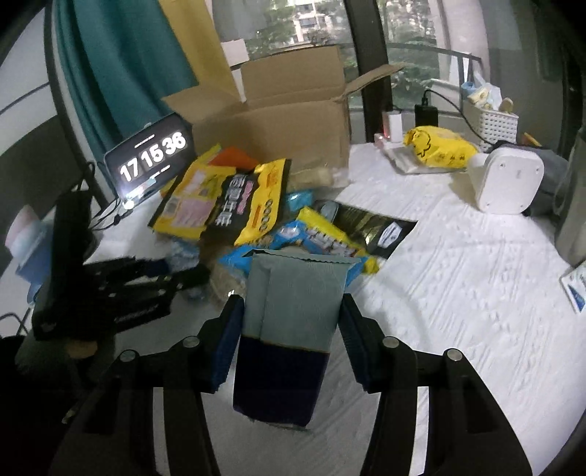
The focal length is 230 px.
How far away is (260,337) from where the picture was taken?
105 millimetres

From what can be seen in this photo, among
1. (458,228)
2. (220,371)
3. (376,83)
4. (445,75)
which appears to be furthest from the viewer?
(445,75)

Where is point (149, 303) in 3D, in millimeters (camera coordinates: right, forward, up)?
(-95, 128, -43)

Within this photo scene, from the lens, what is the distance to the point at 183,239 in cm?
21.0

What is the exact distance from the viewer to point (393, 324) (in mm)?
158

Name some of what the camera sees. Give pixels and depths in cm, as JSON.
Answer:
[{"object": "box", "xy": [278, 125], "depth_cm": 30.8}]

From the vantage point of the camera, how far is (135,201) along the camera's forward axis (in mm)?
456

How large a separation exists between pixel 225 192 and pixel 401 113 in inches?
13.54

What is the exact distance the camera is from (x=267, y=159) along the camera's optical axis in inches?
13.35

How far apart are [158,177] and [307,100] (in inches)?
16.20

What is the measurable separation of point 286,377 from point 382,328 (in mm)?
96

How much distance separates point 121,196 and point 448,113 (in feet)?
7.512

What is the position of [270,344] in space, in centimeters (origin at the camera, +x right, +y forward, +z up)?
(-1.0, 10.4, -5.2)

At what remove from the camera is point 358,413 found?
114 mm

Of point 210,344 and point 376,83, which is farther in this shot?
point 376,83

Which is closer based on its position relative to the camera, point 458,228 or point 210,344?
point 210,344

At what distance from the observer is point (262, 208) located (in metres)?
0.217

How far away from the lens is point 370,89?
0.425 meters
